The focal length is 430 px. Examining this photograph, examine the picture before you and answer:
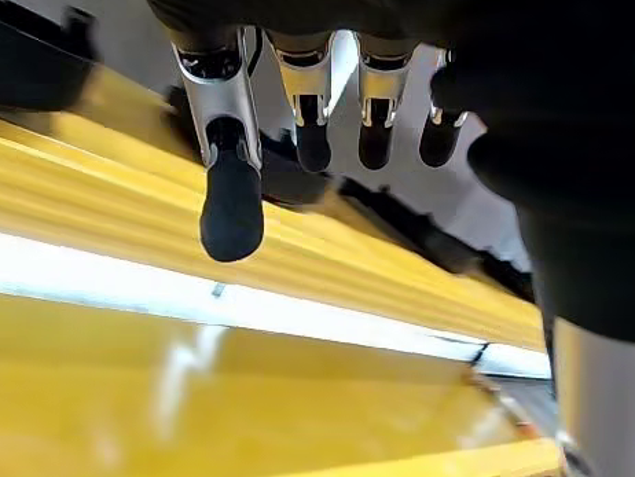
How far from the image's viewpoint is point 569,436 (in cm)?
7.1

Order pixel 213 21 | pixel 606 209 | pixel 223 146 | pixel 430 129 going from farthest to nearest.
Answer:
pixel 430 129
pixel 223 146
pixel 213 21
pixel 606 209

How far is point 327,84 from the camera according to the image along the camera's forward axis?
0.570ft

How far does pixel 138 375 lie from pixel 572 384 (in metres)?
0.605

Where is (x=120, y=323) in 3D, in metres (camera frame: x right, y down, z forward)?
(-0.295, 0.128, 0.650)

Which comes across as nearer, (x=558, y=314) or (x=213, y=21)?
(x=558, y=314)

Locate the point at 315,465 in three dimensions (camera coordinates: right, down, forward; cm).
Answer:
(-0.3, 32.8, 60.6)

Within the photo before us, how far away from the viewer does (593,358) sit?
0.062 meters

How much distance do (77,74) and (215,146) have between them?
156 mm

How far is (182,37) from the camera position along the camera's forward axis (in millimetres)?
98

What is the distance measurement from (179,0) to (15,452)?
48.1cm

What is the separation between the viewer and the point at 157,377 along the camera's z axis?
23.36 inches

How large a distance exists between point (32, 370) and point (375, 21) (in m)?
0.566

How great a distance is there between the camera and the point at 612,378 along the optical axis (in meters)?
0.060

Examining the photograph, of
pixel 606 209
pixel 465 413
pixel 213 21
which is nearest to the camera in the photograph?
pixel 606 209

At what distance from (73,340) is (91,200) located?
0.456 metres

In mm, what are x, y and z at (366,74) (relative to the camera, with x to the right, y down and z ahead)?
(18, -62, 166)

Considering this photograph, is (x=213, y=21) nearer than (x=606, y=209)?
No

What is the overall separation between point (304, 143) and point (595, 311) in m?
0.148

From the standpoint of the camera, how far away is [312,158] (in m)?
0.193

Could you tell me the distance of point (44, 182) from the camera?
19.5 cm

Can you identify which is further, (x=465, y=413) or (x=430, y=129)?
(x=465, y=413)

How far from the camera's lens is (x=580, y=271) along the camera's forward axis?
5.9 centimetres
